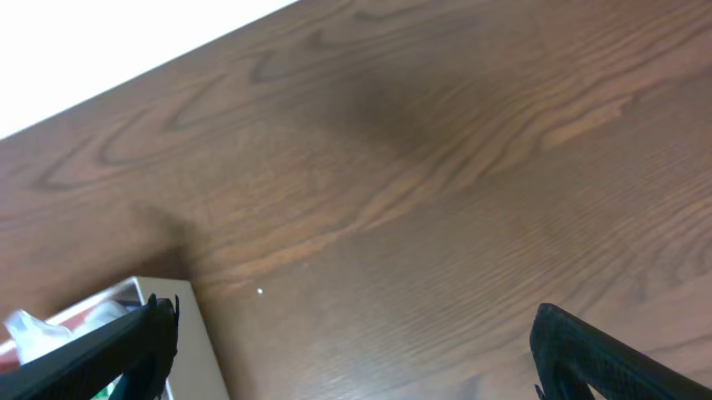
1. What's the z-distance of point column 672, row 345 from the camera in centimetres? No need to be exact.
~34 centimeters
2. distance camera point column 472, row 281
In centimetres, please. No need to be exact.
~38 centimeters
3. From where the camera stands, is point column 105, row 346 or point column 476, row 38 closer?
point column 105, row 346
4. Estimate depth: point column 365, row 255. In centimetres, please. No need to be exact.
~41 centimeters
